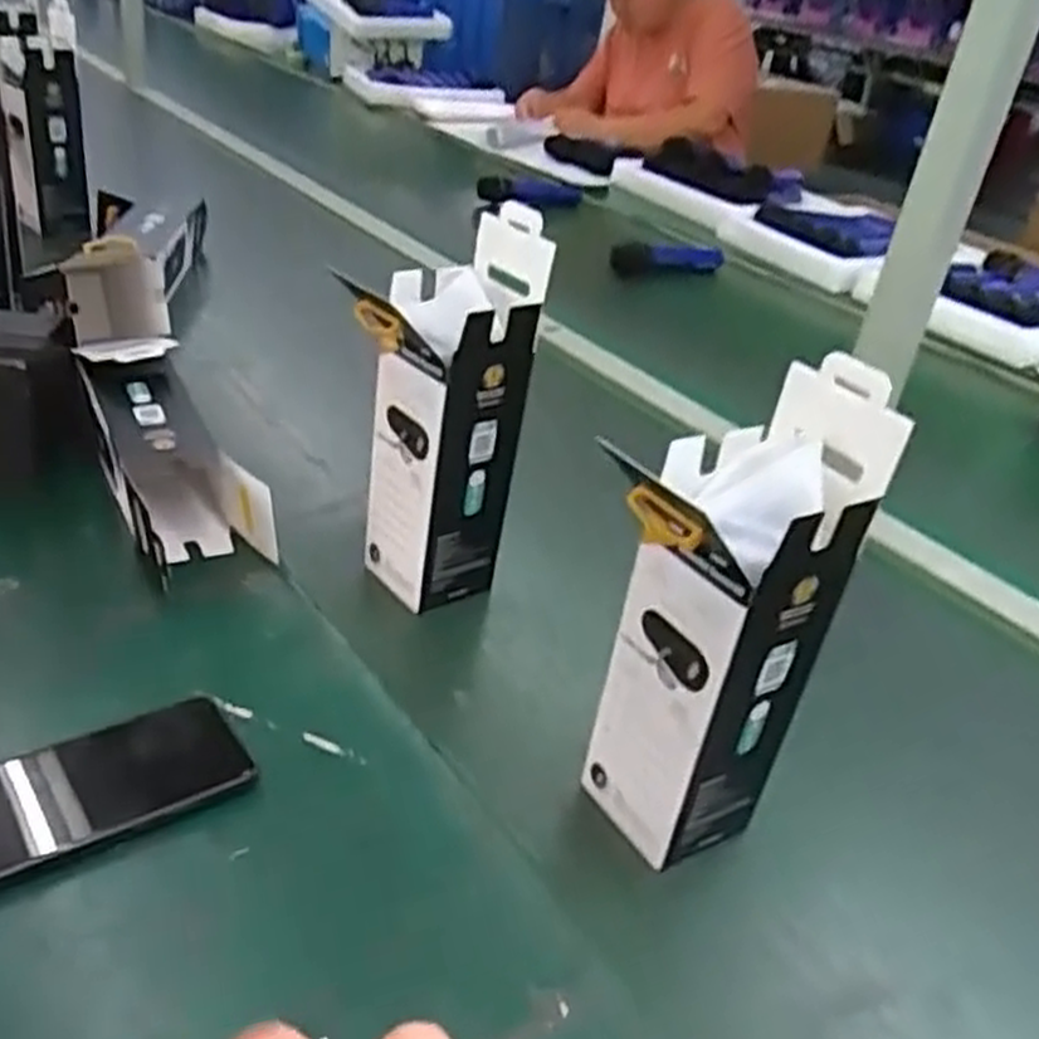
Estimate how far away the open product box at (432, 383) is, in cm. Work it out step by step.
Edges: (513, 202), (413, 612)
True span: about 29.6 cm
Apparent span = sqrt((513 - 413)^2 + (612 - 202)^2) = 422 px
Focal length: about 990 px
Depth = focal length * true span / apparent span = 990 * 29.6 / 422 = 69.4 cm
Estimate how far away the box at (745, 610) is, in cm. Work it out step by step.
Edges: (840, 351), (634, 848)
True span: about 28.6 cm
Apparent span = sqrt((840 - 634)^2 + (848 - 351)^2) = 538 px
Depth = focal length * true span / apparent span = 990 * 28.6 / 538 = 52.6 cm
